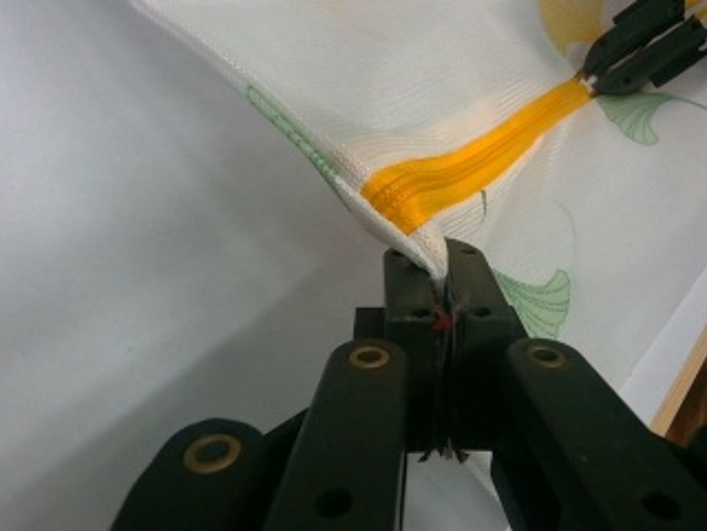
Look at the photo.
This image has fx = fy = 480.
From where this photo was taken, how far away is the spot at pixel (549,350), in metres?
0.070 m
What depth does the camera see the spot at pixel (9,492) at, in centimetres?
10.2 cm
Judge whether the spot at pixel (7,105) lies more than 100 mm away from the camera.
yep
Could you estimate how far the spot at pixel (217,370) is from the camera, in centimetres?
12.2 cm
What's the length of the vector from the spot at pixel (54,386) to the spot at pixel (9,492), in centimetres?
2.1 cm
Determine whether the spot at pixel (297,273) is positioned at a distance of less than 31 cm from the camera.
yep
